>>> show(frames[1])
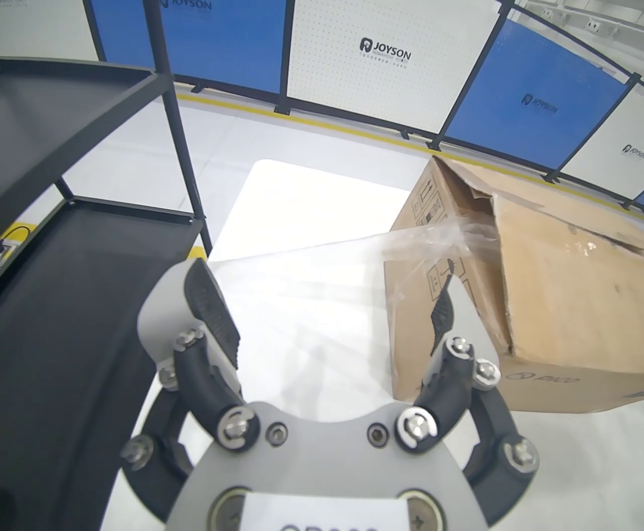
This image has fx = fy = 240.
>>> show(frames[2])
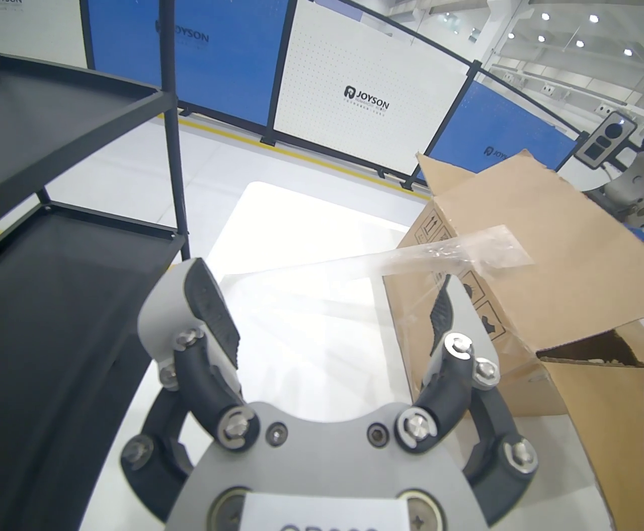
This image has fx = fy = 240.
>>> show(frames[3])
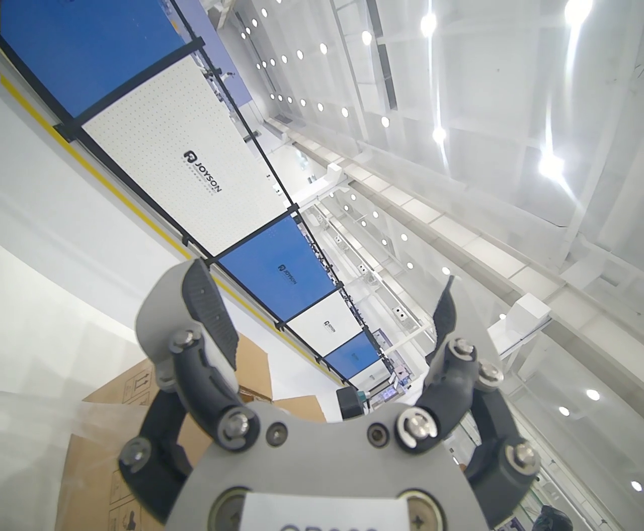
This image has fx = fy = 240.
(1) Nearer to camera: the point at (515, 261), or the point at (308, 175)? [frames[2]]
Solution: point at (515, 261)
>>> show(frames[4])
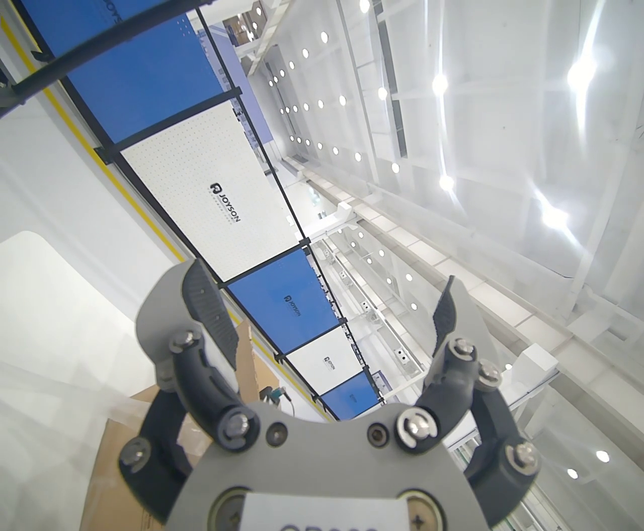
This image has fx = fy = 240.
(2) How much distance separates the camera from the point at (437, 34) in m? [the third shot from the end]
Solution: 2.87
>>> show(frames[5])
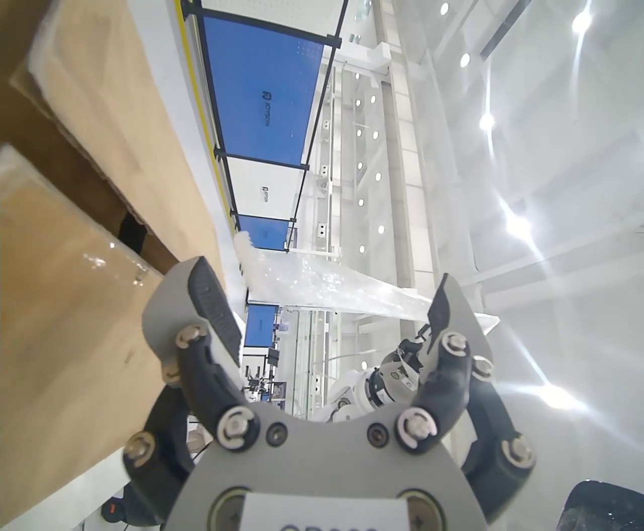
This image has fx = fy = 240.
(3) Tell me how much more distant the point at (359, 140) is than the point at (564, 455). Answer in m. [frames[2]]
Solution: 1.95
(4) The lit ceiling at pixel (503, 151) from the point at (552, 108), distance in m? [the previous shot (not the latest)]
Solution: 1.06
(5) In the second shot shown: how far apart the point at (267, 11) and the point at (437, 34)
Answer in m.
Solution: 2.52
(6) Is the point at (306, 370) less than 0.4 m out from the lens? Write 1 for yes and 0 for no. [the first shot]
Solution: 1
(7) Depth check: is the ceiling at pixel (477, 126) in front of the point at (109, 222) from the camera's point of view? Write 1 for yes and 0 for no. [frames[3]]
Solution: 0
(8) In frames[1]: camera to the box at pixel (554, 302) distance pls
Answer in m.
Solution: 0.15
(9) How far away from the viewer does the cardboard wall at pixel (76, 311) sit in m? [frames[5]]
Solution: 0.09
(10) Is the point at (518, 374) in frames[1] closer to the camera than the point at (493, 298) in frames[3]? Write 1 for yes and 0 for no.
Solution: 1
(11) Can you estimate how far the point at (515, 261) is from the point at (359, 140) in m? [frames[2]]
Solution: 2.34
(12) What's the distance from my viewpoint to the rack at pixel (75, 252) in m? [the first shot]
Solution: 0.54
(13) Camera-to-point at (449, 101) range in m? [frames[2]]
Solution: 2.02
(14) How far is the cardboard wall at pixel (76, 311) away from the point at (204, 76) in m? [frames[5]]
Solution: 2.83
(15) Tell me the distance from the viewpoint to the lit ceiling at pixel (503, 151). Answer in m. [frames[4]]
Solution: 4.62
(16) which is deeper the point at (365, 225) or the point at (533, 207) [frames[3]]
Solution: point at (365, 225)
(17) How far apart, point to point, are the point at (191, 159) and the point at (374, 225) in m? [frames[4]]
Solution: 6.97
